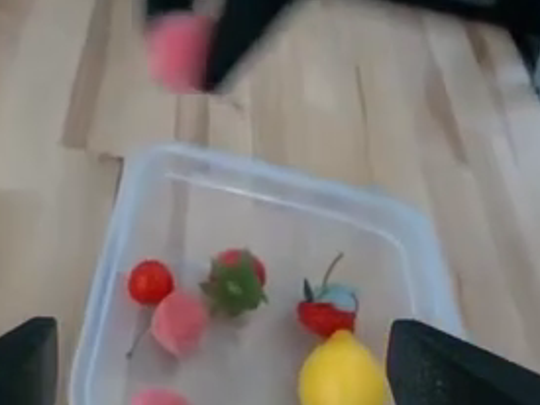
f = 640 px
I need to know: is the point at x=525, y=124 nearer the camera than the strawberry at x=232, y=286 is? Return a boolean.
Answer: false
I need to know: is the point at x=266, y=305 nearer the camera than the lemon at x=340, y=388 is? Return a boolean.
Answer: false
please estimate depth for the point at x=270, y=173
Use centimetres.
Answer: It's 35.9cm away.
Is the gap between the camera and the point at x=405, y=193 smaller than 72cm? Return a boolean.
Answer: true
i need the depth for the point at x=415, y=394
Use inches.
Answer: It's roughly 4.0in from the lens.
